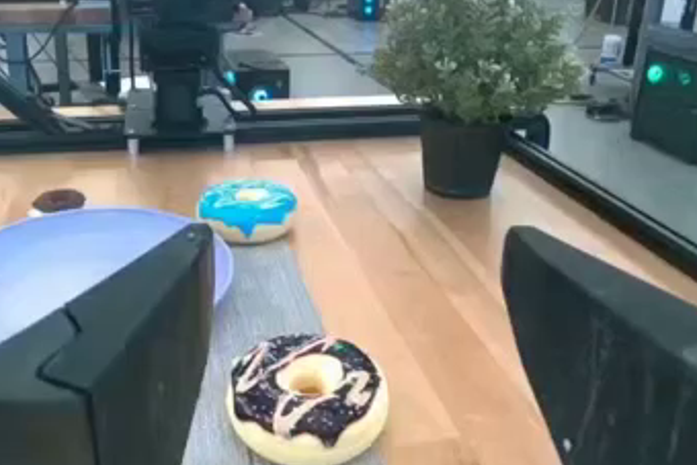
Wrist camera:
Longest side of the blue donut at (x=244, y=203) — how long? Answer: 0.08 m
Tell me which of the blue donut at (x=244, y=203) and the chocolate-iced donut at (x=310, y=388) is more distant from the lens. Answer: the blue donut
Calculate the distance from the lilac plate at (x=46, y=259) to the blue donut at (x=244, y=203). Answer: 0.16 m
